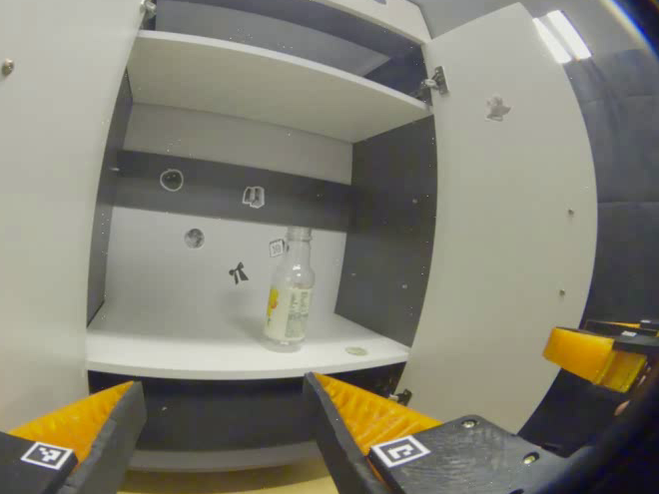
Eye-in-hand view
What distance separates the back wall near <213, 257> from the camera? 23.4 inches
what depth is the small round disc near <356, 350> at 20.4 inches
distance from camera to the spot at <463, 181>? 17.9 inches
